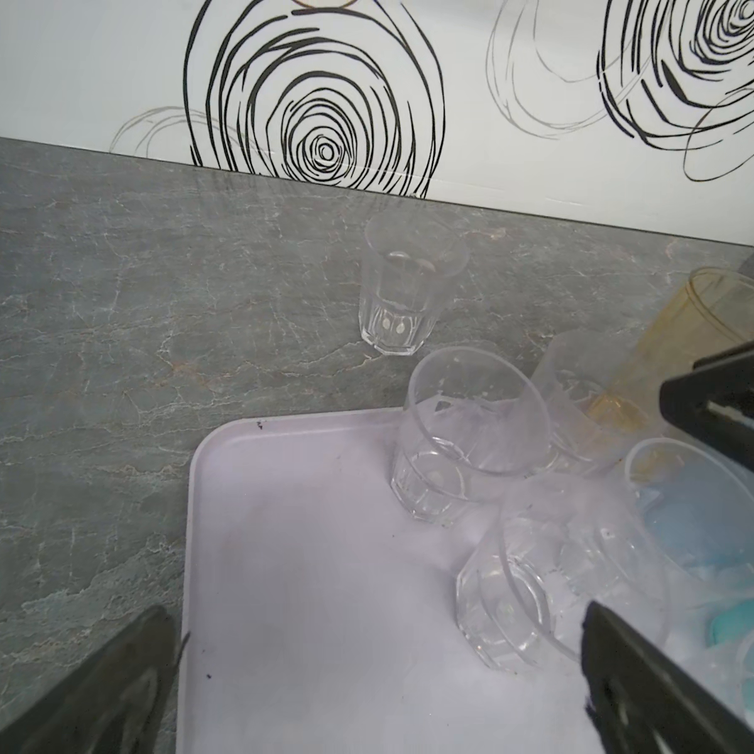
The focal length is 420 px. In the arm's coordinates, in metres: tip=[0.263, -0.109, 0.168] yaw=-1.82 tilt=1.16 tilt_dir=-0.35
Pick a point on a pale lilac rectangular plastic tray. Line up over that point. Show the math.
Pale lilac rectangular plastic tray: pixel (330, 658)
Going straight down, the gripper lands at: (306, 700)
Gap right in the image ~ 0.011 m
Gap up in the image ~ 0.018 m
Image right, in the arm's axes = (cos(yaw), sin(yaw)) = (cos(-1.82), sin(-1.82)) = (-0.247, -0.969)
Image up, in the arm's axes = (-sin(yaw), cos(yaw)) = (0.969, -0.247)
Move = gap right * image right + gap up * image up = 0.011 * (-0.247, -0.969) + 0.018 * (0.969, -0.247) = (0.015, -0.015) m
New position = tip + move = (0.263, -0.109) + (0.015, -0.015) = (0.278, -0.124) m
Length of the move = sqrt(0.015**2 + (-0.015)**2) = 0.021 m
Lined up already (within 0.02 m)? 0.021 >= 0.02, so no
